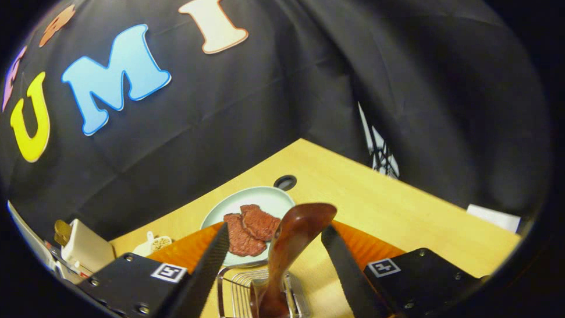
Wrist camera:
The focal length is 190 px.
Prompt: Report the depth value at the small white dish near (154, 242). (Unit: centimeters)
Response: 32.6 centimeters from the camera.

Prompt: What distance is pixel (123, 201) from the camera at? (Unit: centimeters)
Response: Around 43.7 centimeters.

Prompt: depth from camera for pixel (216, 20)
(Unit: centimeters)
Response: That's 41.5 centimeters.

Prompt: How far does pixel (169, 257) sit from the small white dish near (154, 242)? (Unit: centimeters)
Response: Around 38.1 centimeters.

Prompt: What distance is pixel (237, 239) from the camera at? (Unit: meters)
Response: It's 0.285 meters away.

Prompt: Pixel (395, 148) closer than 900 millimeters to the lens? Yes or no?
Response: Yes

